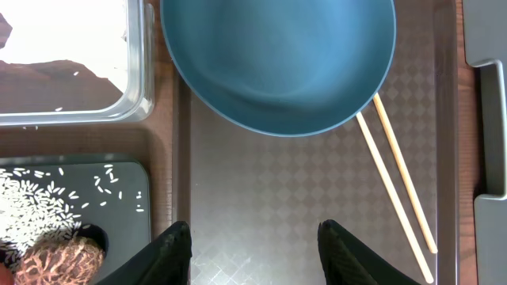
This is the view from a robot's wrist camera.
<question>What's the spacing between the jaw tips and the blue plate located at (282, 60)?</question>
<answer>Roughly 20.3 cm.</answer>
